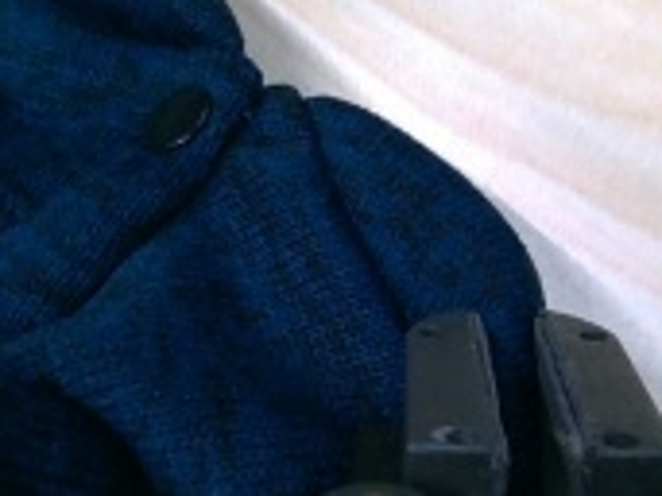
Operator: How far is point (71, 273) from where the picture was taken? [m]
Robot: 0.114 m.
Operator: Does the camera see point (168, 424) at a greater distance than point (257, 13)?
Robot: No.
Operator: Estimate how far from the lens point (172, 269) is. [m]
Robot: 0.109 m.
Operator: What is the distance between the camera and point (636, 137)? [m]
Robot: 0.147 m.
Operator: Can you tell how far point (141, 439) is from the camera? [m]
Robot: 0.097 m.
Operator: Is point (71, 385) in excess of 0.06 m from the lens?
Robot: Yes.
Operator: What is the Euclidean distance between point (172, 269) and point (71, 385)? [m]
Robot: 0.019 m.
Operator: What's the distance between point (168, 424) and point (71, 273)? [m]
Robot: 0.028 m.
